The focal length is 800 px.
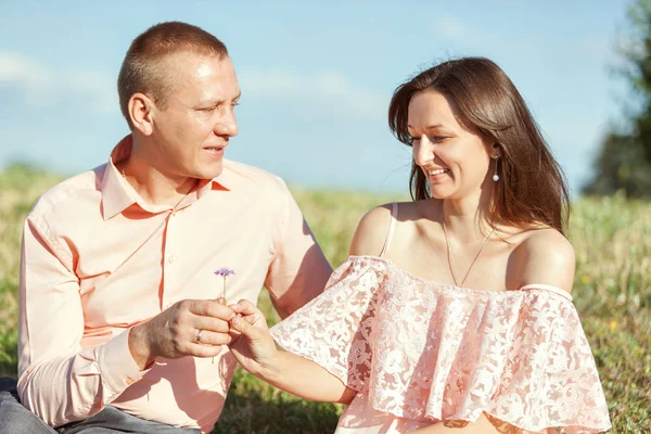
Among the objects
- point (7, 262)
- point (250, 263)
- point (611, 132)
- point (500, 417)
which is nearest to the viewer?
point (500, 417)

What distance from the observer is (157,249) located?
3.39 m

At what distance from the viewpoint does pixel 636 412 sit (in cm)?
388

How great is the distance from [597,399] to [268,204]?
5.24ft

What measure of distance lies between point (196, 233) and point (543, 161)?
1522mm

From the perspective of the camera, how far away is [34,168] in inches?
547

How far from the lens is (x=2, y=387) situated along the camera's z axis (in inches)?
140

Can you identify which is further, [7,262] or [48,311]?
[7,262]

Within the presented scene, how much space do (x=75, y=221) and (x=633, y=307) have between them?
3.83 m

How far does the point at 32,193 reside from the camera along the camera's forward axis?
31.6ft

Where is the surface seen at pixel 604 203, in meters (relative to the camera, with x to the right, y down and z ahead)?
(3.18, -0.15, 9.09)

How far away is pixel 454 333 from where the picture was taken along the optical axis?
10.2 feet

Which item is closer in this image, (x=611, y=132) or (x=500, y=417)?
(x=500, y=417)

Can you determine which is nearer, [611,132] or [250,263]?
[250,263]

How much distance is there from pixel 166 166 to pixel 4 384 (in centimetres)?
124

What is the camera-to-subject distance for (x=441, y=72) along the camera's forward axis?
131 inches

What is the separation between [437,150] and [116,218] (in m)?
1.37

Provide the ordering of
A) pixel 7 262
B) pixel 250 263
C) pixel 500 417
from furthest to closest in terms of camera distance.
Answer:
pixel 7 262, pixel 250 263, pixel 500 417

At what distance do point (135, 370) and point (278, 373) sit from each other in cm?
56

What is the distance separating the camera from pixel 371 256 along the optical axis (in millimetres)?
3404

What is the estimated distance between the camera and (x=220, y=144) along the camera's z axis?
3.36m

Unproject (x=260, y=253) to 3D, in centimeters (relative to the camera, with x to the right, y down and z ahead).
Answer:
(-29, 16, 356)

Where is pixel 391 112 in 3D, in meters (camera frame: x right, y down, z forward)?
(0.30, -0.48, 3.64)
